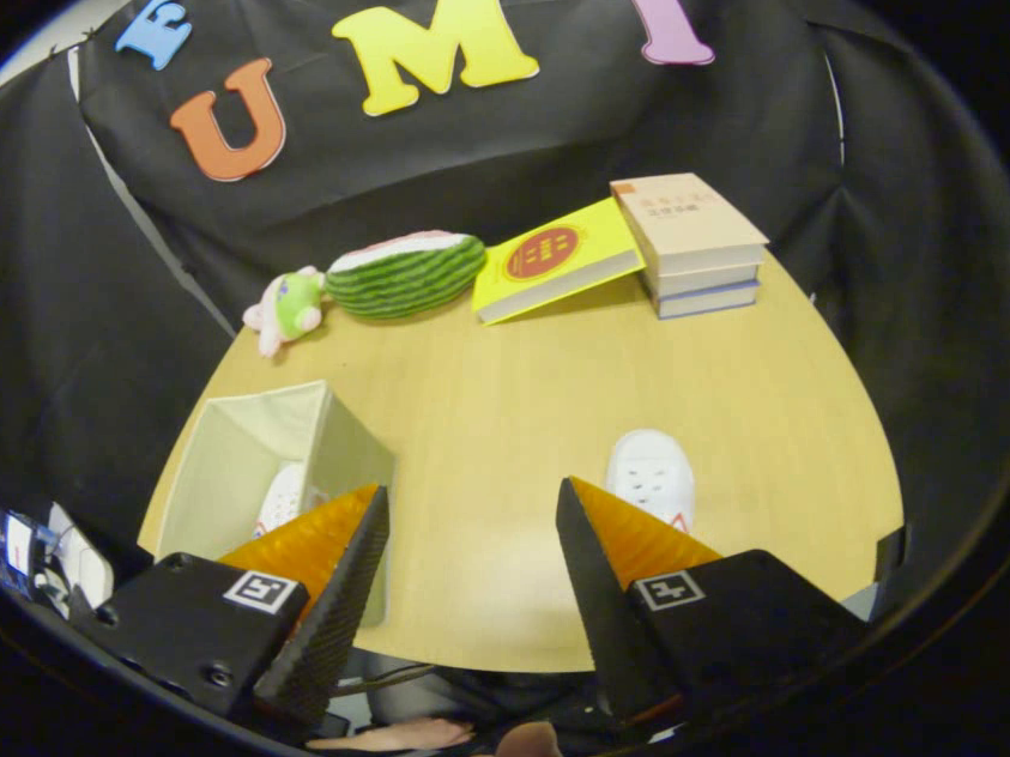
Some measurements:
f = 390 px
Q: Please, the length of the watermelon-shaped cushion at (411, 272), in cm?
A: 27.5 cm.
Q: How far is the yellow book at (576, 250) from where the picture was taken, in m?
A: 0.543 m.
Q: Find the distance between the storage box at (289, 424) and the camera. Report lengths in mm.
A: 387 mm.
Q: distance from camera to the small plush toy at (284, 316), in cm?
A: 65.5 cm.
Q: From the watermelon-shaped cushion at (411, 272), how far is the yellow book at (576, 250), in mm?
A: 256 mm.
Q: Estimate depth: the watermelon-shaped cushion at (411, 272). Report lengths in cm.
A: 59.4 cm.
